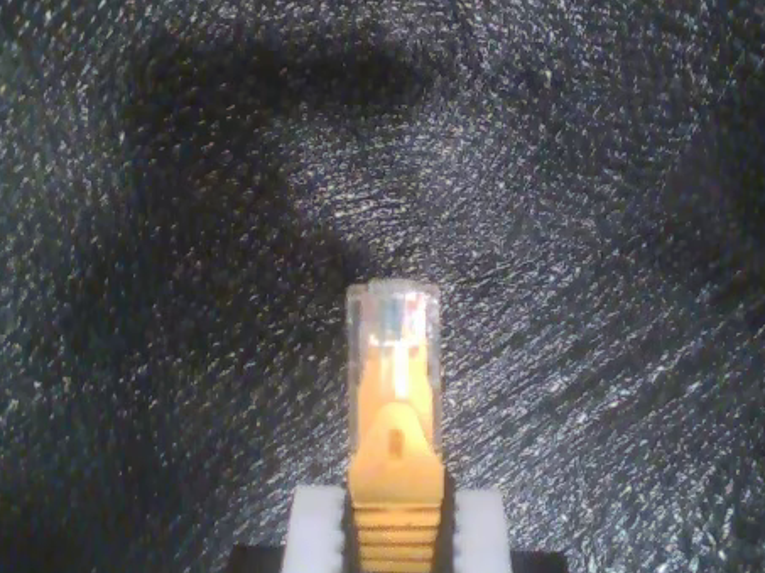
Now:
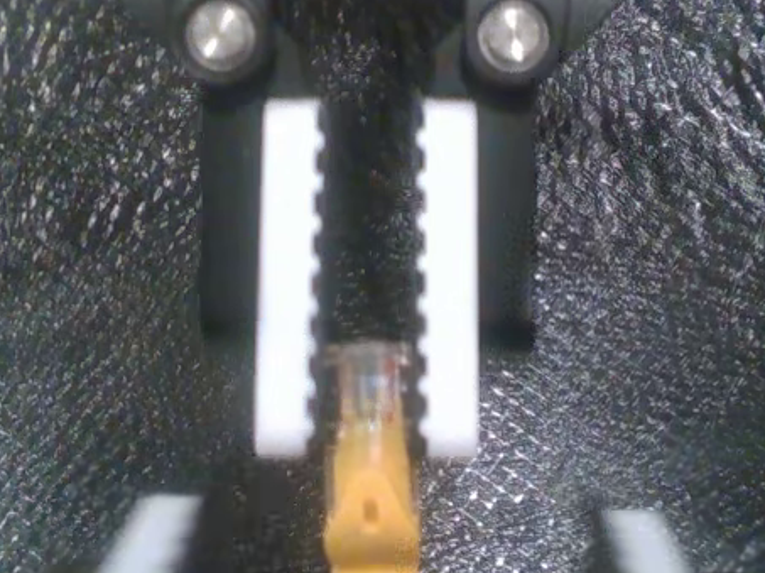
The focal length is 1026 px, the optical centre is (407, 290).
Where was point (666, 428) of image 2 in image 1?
[622, 178]
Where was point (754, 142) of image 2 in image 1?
out of view
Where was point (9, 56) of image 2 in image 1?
out of view
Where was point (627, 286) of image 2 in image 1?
[582, 35]
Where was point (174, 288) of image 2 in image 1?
[111, 47]
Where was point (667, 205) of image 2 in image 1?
out of view
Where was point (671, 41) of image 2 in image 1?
out of view
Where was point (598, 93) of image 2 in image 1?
out of view
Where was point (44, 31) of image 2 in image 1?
out of view
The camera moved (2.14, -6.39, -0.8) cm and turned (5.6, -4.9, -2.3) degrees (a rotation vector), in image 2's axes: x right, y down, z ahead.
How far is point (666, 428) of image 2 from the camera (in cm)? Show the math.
Same point in image 1: (622, 178)
Lens distortion: small
Without the rotation = (622, 178) rotated by (-5.6, 4.9, 2.3) degrees = (716, 288)
Shift in y = 288 - 428 = -140 px
Pixels from centre = 288 - 290 = -2 px
Depth = (focal length × move down - pixels from centre × move ahead) / shift = (1026 × (-6.39) - (-2) × (-0.8)) / (-140) = (-6556.14 - 1.6) / (-140) = -6557.74 / (-140) = 46.8 cm
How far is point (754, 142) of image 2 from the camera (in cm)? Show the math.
Same point in image 1: out of view, so can't triangulate
Depth ≈ 47.6 cm
